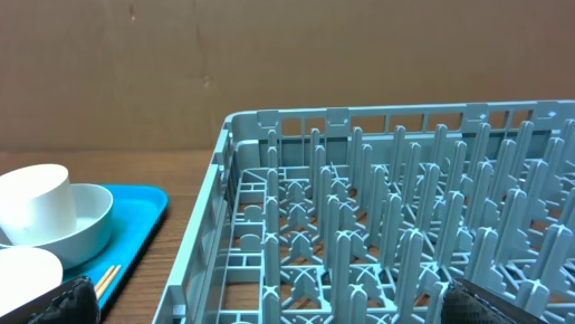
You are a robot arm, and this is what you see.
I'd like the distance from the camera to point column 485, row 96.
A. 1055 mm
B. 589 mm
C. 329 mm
B.
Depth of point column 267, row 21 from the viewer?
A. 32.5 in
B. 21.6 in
B.
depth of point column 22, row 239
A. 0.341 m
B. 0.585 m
A.
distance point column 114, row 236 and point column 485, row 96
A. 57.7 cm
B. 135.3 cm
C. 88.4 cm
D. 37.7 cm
A.
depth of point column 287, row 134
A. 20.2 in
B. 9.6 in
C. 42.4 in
A.
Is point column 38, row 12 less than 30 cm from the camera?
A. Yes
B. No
B.
